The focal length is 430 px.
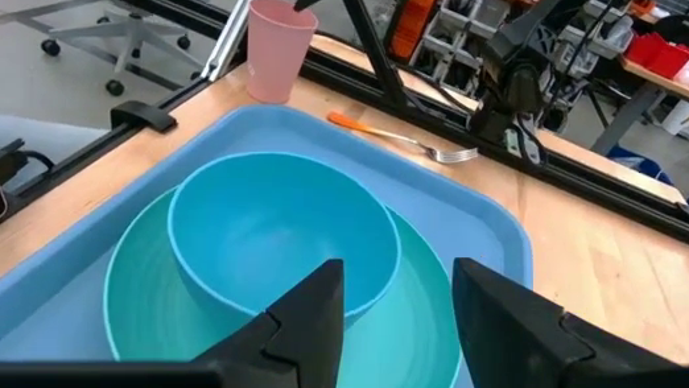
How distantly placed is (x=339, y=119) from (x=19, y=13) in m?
2.292

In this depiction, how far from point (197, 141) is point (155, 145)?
0.055m

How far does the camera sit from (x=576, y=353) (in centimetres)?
5.9

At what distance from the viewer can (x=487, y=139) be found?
1.979 feet

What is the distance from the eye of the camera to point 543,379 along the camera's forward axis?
0.205 feet

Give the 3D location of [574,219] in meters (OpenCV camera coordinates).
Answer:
(0.305, 0.034, 0.554)

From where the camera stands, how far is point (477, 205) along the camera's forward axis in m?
0.484

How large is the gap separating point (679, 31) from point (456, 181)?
3469 mm

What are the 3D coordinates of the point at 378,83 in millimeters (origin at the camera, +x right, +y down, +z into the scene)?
(51, -164, 637)

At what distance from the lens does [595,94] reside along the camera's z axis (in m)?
3.396

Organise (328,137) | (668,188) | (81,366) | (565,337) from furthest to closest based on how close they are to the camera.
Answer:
(668,188) > (328,137) > (565,337) > (81,366)

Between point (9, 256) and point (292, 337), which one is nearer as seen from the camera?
point (292, 337)

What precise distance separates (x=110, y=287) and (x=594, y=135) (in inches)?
133.42

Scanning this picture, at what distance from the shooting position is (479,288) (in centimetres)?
8.5

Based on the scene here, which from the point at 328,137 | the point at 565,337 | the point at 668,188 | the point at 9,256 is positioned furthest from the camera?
the point at 668,188

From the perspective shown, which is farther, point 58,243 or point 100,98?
point 100,98

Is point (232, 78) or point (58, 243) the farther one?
point (232, 78)

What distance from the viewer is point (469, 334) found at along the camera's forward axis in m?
0.091

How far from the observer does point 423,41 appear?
7.251 ft

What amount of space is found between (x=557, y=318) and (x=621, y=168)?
77.6 cm

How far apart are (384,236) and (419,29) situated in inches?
90.95

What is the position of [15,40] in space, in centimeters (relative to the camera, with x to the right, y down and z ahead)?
(-146.0, -68.2, 193.3)

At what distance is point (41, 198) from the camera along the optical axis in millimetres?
340
